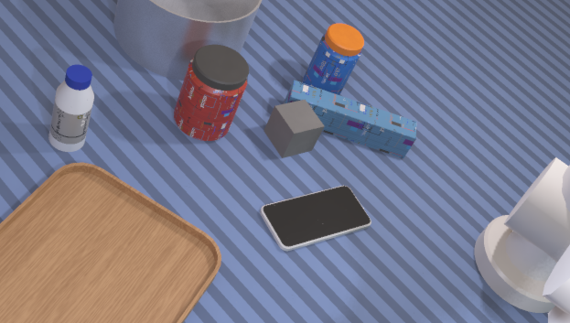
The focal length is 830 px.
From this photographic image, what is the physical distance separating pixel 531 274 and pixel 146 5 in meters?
0.624

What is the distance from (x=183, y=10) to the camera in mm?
1282

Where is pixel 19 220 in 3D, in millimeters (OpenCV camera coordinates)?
(-305, 68, 945)

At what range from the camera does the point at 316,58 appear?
1213 mm

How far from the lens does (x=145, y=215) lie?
1.007m

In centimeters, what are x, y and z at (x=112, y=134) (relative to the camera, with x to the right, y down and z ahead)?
(-22.7, -3.6, 107.8)

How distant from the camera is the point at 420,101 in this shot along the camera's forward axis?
1.330 metres

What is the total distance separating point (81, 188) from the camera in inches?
39.50

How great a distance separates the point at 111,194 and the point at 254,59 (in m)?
0.363

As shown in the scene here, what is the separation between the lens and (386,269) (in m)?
1.078

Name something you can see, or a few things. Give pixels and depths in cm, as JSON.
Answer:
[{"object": "tray", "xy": [73, 284], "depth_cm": 91.5}, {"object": "phone", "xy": [315, 217], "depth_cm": 108.6}, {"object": "bottle", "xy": [71, 110], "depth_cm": 98.1}]

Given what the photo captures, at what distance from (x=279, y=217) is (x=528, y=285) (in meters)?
0.341

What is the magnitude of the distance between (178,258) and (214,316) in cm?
8.4

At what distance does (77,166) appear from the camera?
100.8 cm

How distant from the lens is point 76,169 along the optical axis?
3.322ft
